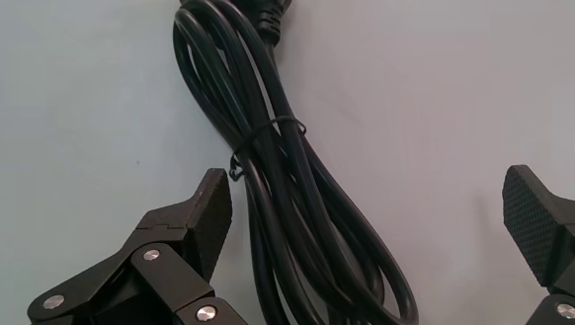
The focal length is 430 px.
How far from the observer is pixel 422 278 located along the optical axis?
203mm

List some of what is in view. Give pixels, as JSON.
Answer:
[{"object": "bundled black cable", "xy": [287, 168]}]

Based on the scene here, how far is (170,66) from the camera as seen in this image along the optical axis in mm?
271

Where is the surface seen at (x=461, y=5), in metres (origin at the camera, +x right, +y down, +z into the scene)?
(0.106, -0.096, 0.249)

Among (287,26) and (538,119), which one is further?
(287,26)

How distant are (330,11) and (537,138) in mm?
142

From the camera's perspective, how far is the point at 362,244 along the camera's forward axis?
0.19 m

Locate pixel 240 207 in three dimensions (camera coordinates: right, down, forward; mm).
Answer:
(-24, 24, 231)

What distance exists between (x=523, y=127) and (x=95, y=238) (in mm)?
236

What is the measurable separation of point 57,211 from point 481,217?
0.23m

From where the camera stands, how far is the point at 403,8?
0.26m

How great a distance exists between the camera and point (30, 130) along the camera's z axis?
0.896 feet

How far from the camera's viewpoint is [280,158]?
0.19 meters

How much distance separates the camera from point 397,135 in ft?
0.75

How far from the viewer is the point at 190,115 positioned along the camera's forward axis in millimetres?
257

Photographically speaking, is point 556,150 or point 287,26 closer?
point 556,150

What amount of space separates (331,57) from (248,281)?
0.13m
